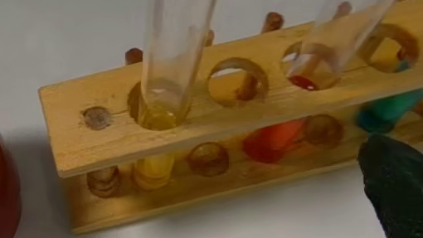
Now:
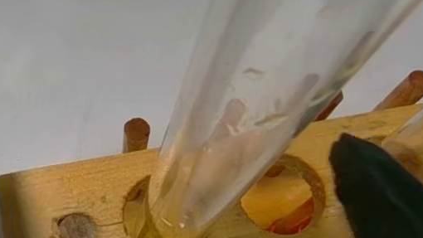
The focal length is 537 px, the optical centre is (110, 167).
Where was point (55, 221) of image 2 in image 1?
[81, 113]
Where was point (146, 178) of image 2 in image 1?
[140, 79]
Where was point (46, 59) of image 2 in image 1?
[60, 29]
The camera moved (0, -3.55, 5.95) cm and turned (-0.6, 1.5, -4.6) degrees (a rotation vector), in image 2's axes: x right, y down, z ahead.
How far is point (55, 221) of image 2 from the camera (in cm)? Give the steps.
Same point in image 1: (81, 113)
Lens distortion: small
Without the rotation = (81, 113) rotated by (0.6, -1.5, 4.6) degrees = (72, 105)
Disparity in y = 105 − 221 = -116 px
Pixels from centre = 105 − 167 = -62 px
Depth = (focal length × move down − pixels from centre × move ahead) / disparity = (537 × (-3.55) − (-62) × 5.95) / (-116) = (-1906.35 − (-368.9)) / (-116) = -1537.45 / (-116) = 13.3 cm
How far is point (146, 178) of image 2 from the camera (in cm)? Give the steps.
Same point in image 1: (140, 79)
Lens distortion: small
Without the rotation = (140, 79) rotated by (0.6, -1.5, 4.6) degrees = (133, 75)
Disparity in y = 75 − 178 = -103 px
Pixels from centre = 75 − 167 = -92 px
Depth = (focal length × move down − pixels from centre × move ahead) / disparity = (537 × (-3.55) − (-92) × 5.95) / (-103) = (-1906.35 − (-547.4)) / (-103) = -1358.95 / (-103) = 13.2 cm
